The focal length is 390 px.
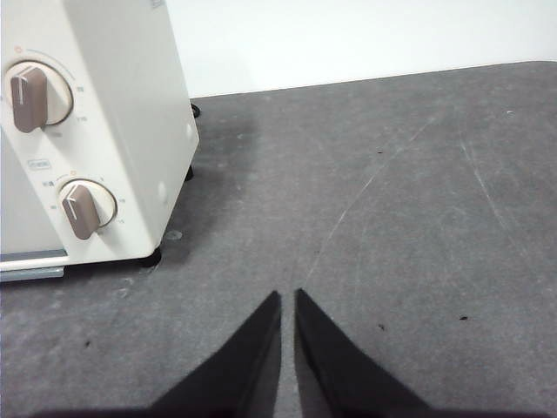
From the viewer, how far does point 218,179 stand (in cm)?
44.1

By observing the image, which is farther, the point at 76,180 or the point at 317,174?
the point at 317,174

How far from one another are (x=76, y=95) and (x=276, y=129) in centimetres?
34.7

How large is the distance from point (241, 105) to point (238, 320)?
45.2 centimetres

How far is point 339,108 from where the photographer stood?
592 mm

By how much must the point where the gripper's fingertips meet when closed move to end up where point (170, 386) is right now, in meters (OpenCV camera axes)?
(-0.069, 0.076, 0.109)

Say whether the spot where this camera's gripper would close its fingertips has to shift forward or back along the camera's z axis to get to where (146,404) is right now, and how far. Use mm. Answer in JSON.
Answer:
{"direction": "forward", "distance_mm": 101}

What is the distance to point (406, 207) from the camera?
1.190ft

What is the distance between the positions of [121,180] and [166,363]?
0.392 feet

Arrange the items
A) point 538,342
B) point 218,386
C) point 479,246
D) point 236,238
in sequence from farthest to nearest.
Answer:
point 236,238 → point 479,246 → point 538,342 → point 218,386

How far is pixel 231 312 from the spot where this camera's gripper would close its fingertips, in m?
0.164

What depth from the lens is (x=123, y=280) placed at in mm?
313

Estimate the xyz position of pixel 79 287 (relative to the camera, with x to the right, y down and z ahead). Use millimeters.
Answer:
(-162, 63, 311)

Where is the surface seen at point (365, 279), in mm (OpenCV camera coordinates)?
(59, 53, 291)

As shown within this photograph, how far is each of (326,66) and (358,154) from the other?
0.291 m

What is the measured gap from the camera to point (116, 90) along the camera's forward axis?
9.76 inches

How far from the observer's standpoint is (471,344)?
238 mm

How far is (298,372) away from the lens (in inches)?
4.31

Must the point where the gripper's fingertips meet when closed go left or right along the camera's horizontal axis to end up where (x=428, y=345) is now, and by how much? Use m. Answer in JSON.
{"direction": "right", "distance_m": 0.086}

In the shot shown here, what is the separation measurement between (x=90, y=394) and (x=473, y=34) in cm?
72.8

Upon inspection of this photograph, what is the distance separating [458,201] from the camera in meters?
0.363

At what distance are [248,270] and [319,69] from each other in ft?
1.593

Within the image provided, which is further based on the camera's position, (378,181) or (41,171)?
(378,181)

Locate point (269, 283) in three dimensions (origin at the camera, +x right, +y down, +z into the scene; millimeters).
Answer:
(-12, 57, 296)

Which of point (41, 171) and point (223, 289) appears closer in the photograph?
point (41, 171)

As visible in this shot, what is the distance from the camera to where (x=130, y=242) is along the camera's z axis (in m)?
0.283

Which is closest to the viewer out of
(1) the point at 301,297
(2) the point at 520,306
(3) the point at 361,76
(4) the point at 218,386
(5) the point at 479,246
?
(4) the point at 218,386
